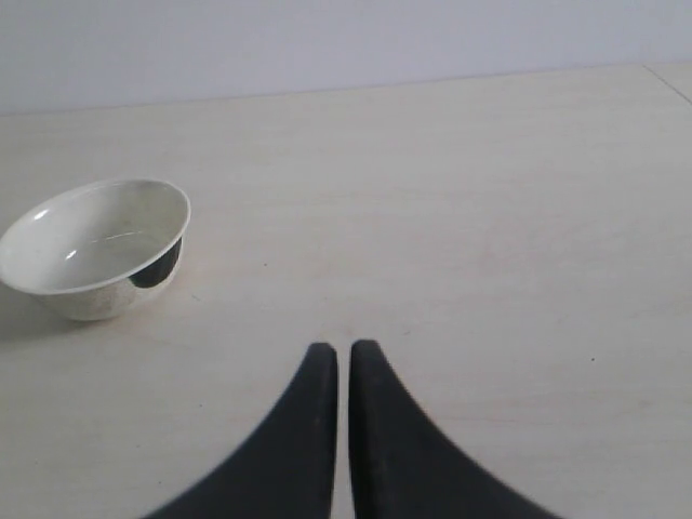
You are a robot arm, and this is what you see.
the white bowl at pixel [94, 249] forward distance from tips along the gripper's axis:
283 mm
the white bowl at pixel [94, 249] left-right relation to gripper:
left
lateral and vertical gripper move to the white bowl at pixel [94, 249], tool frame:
188 mm to the left / 80 mm down
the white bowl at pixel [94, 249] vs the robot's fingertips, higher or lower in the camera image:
higher
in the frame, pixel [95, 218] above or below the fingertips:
above
